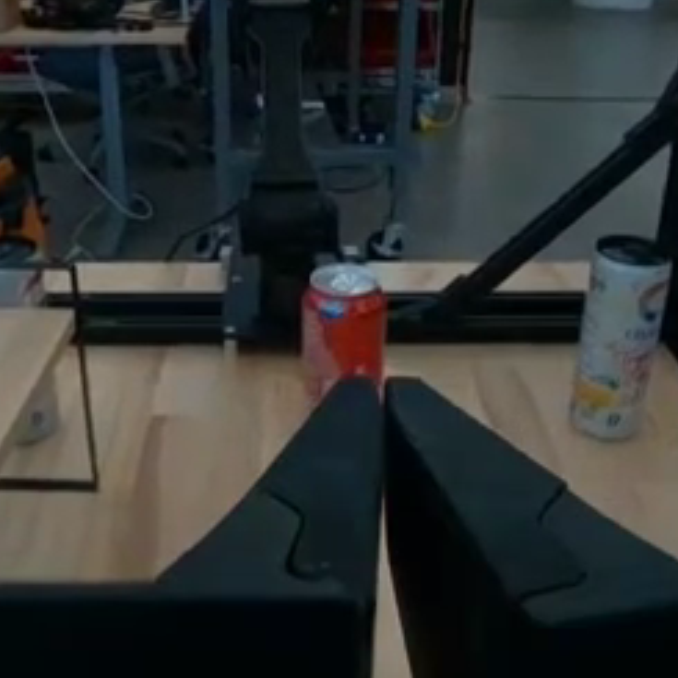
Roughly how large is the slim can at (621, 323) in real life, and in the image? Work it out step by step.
Physical size ≈ 16.1 cm
Opposite edges: (601, 439), (636, 239)
Size in the image = √((636 - 601)² + (439 - 239)²) = 203 px
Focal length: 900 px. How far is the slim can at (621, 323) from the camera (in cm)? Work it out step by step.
Distance from the camera = focal length × physical size / size in the image = 900 × 16.1 / 203 = 71.4 cm
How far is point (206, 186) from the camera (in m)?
3.500
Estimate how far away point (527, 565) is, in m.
0.062
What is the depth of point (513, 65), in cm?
514.2
